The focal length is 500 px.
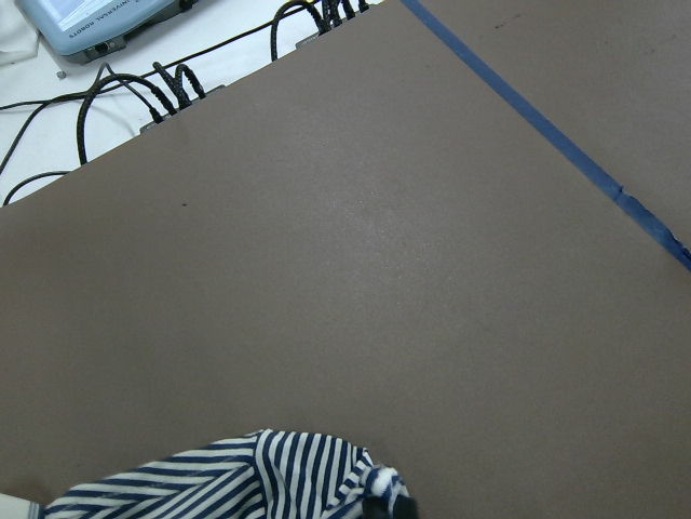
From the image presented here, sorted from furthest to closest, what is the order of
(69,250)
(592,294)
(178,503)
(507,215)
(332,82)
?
(332,82)
(69,250)
(507,215)
(592,294)
(178,503)

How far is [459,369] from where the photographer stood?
0.814ft

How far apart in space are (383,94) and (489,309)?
0.547 ft

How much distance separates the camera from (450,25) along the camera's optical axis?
36.0 centimetres

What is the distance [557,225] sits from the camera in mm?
276

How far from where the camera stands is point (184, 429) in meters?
0.25

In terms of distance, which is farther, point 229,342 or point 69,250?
point 69,250

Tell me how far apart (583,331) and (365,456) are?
12.3 cm

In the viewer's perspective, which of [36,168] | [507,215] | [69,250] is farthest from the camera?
[36,168]

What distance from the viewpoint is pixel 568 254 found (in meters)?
0.27

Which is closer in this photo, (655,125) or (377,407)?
(377,407)

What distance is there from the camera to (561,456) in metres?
0.22

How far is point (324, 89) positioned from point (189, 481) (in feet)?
0.85

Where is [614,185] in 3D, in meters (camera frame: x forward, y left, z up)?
(0.281, -0.151, 0.041)

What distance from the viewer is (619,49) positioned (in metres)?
0.33

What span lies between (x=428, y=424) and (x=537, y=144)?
0.585ft

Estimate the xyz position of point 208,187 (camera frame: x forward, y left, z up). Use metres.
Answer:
(0.326, 0.090, 0.046)

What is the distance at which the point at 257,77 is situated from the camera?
1.202ft

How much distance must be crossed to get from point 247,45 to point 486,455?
0.47 m

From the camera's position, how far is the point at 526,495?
21.9cm

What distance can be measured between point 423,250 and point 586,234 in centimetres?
8.8

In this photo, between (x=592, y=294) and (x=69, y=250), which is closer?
(x=592, y=294)

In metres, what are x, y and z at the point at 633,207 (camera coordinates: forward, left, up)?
(0.273, -0.157, 0.028)
